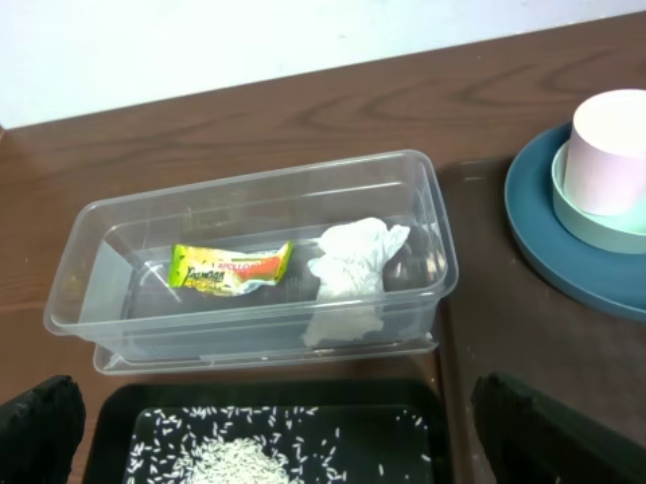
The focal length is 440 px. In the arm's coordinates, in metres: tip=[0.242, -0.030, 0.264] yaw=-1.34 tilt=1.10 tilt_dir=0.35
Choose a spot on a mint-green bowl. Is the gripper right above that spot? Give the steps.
Mint-green bowl: at (643, 222)
Where the gripper would land: below the picture
Gap right in the picture ≈ 0.265 m
Gap up in the picture ≈ 0.203 m
Picture right, in the arm's axes = (cos(yaw), sin(yaw)) = (cos(-1.34), sin(-1.34)) = (0.229, -0.973)
Picture up, in the arm's axes = (-sin(yaw), cos(yaw)) = (0.973, 0.229)
Move = gap right × picture right + gap up × picture up = 0.265 × (0.229, -0.973) + 0.203 × (0.973, 0.229) = (0.258, -0.211) m
Goal = tip + move = (0.242, -0.030) + (0.258, -0.211) = (0.500, -0.241) m
Distance to move = √(0.258² + (-0.211)²) = 0.333 m
Lined up (within 0.02 m)? 0.333 ≥ 0.02, so no
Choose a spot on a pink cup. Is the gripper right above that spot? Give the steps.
Pink cup: at (635, 125)
Where the gripper would land: below the picture
Gap right in the picture ≈ 0.256 m
Gap up in the picture ≈ 0.255 m
Picture right, in the arm's axes = (cos(yaw), sin(yaw)) = (cos(-1.34), sin(-1.34)) = (0.229, -0.973)
Picture up, in the arm's axes = (-sin(yaw), cos(yaw)) = (0.973, 0.229)
Move = gap right × picture right + gap up × picture up = 0.256 × (0.229, -0.973) + 0.255 × (0.973, 0.229) = (0.307, -0.191) m
Goal = tip + move = (0.242, -0.030) + (0.307, -0.191) = (0.549, -0.221) m
Distance to move = √(0.307² + (-0.191)²) = 0.362 m
Lined up (within 0.02 m)? 0.362 ≥ 0.02, so no
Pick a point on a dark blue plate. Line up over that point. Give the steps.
Dark blue plate: at (643, 288)
Where the gripper would land: below the picture
Gap right in the picture ≈ 0.242 m
Gap up in the picture ≈ 0.144 m
Picture right, in the arm's axes = (cos(yaw), sin(yaw)) = (cos(-1.34), sin(-1.34)) = (0.229, -0.973)
Picture up, in the arm's axes = (-sin(yaw), cos(yaw)) = (0.973, 0.229)
Move = gap right × picture right + gap up × picture up = 0.242 × (0.229, -0.973) + 0.144 × (0.973, 0.229) = (0.196, -0.202) m
Goal = tip + move = (0.242, -0.030) + (0.196, -0.202) = (0.438, -0.232) m
Distance to move = √(0.196² + (-0.202)²) = 0.281 m
Lined up before moving (within 0.02 m)? 0.281 ≥ 0.02, so no
